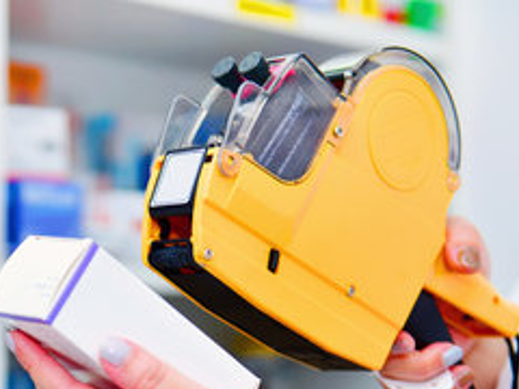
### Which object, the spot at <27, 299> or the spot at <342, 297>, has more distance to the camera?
The spot at <342, 297>.

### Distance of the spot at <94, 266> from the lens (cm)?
82.3 cm from the camera.

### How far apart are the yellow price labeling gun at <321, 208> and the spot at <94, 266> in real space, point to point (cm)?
Roughly 16.9 cm in a straight line.

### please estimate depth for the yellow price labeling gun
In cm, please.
93.8 cm.

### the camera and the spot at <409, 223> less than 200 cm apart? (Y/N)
Y.

